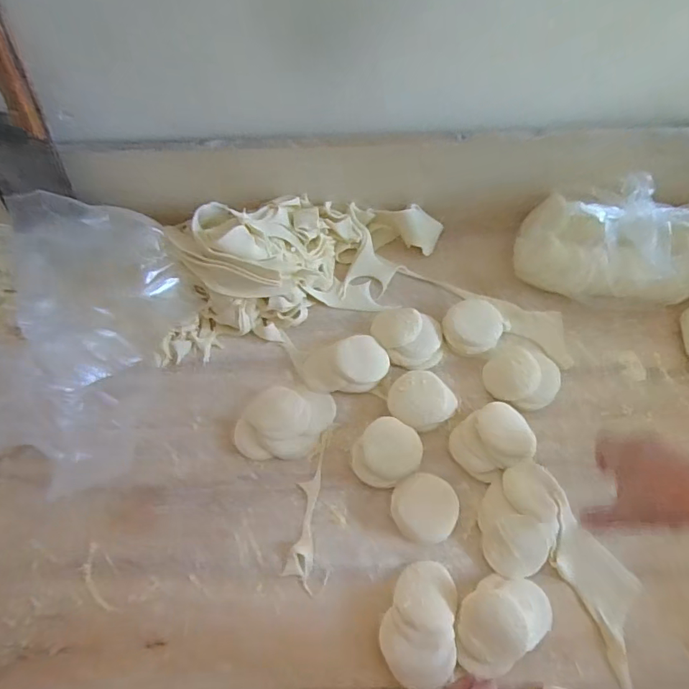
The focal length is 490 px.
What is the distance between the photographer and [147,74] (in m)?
0.568

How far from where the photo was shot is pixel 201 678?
1.429 feet

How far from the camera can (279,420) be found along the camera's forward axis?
520mm

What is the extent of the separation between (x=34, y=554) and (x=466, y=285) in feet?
1.807

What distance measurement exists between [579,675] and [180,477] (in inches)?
16.26

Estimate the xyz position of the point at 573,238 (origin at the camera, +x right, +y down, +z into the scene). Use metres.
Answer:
(0.268, -0.124, 0.572)

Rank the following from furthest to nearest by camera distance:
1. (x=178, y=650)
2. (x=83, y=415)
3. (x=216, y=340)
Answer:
(x=216, y=340)
(x=83, y=415)
(x=178, y=650)

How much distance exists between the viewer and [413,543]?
0.472 meters

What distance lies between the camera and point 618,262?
53.9cm

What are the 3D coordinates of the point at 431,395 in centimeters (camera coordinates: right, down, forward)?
(9.1, 5.3, 51.2)

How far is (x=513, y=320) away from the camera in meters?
0.562

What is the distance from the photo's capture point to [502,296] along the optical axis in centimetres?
59.7

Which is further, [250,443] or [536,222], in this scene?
[536,222]

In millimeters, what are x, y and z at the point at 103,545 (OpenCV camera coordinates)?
(-240, 200, 485)

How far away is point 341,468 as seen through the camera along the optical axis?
50.9cm

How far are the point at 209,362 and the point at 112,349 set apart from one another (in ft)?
0.346

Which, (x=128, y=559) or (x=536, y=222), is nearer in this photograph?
(x=128, y=559)

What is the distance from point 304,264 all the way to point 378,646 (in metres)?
0.395

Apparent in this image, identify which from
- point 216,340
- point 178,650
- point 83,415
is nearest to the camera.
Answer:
point 178,650

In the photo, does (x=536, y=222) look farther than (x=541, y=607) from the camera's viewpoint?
Yes

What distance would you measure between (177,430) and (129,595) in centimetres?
16.2

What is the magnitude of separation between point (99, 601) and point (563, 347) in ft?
1.794

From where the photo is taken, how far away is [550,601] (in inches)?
17.98
